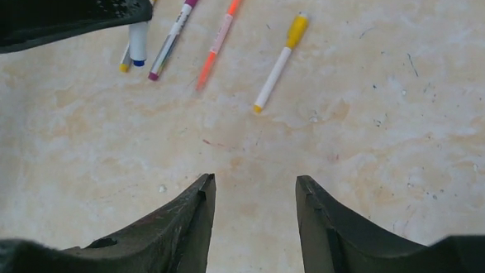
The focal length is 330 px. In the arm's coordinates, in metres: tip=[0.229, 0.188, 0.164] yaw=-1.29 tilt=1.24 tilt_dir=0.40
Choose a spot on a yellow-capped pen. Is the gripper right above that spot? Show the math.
Yellow-capped pen: pixel (300, 24)
Going straight down, the gripper lands at: (311, 217)
Offset right in the image ≈ 0.001 m
Offset up in the image ≈ 0.188 m
Image right, in the arm's axes = (cos(yaw), sin(yaw)) = (cos(-1.29), sin(-1.29)) = (0.277, -0.961)
Image up, in the arm's axes = (-sin(yaw), cos(yaw)) = (0.961, 0.277)
Move = offset right × image right + offset up × image up = 0.001 × (0.277, -0.961) + 0.188 × (0.961, 0.277) = (0.181, 0.051) m
Goal = tip + move = (0.229, 0.188) + (0.181, 0.051) = (0.410, 0.239) m
Length of the move = √(0.181² + 0.051²) = 0.188 m
Lined up (within 0.02 m)? 0.188 ≥ 0.02, so no
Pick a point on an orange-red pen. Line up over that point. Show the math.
Orange-red pen: pixel (228, 18)
Going straight down, the gripper lands at: (311, 217)
Offset right in the image ≈ -0.080 m
Offset up in the image ≈ 0.217 m
Image right, in the arm's axes = (cos(yaw), sin(yaw)) = (cos(-1.29), sin(-1.29)) = (0.277, -0.961)
Image up, in the arm's axes = (-sin(yaw), cos(yaw)) = (0.961, 0.277)
Move = offset right × image right + offset up × image up = -0.080 × (0.277, -0.961) + 0.217 × (0.961, 0.277) = (0.186, 0.137) m
Goal = tip + move = (0.229, 0.188) + (0.186, 0.137) = (0.415, 0.325) m
Length of the move = √(0.186² + 0.137²) = 0.231 m
Lined up already (within 0.02 m)? 0.231 ≥ 0.02, so no
